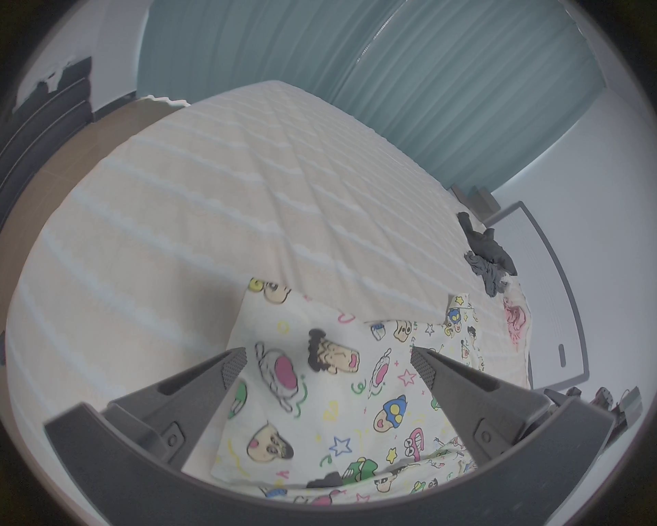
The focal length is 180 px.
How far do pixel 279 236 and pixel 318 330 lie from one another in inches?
5.04

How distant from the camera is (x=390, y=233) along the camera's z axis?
378 millimetres

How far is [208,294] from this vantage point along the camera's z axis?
0.523 feet

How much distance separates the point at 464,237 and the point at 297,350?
0.92m

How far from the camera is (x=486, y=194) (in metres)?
1.33

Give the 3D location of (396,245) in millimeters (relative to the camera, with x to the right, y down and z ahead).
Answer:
(147, -39, 368)

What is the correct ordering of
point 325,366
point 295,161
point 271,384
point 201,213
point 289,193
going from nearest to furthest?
1. point 271,384
2. point 325,366
3. point 201,213
4. point 289,193
5. point 295,161

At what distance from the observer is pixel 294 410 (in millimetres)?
130

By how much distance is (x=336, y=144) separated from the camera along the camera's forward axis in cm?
48.2

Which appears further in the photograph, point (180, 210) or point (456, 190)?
point (456, 190)

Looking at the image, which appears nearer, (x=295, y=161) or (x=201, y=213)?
(x=201, y=213)

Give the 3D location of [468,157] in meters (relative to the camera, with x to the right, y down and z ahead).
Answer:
(1.176, -0.881, 1.098)

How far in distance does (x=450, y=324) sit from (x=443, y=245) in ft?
0.97

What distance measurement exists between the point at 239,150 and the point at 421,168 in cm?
108.7

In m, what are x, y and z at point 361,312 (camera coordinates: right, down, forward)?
(0.046, 0.068, 0.240)

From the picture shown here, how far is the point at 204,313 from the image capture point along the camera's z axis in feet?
0.49

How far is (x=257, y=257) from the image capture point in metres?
0.20

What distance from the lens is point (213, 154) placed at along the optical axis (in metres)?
0.24

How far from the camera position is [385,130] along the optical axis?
1068mm

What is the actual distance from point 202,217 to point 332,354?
22.4 centimetres

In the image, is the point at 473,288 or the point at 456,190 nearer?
the point at 473,288

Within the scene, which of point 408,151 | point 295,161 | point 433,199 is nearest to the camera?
point 295,161

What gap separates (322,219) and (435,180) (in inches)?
43.67
